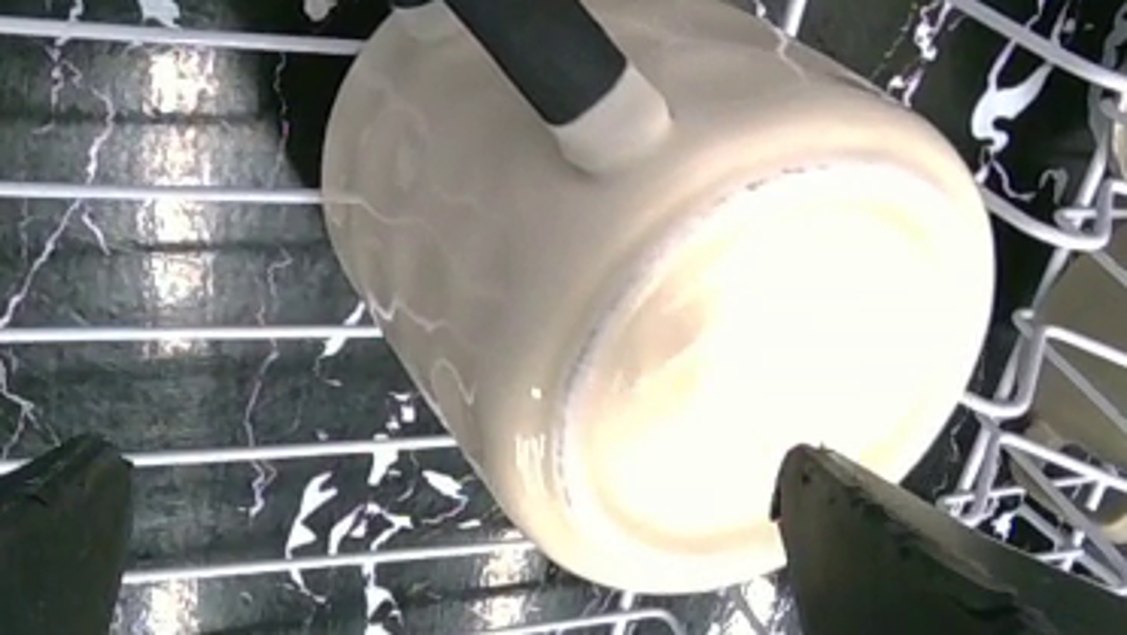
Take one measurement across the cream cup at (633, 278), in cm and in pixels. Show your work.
Physical size ~ 11.5 cm
Edges: (331, 116), (933, 439)
Size in the image = sqrt((933 - 331)**2 + (439 - 116)**2) = 683 px
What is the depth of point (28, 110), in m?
0.221
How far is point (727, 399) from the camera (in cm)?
16.7
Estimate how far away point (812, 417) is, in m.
0.175
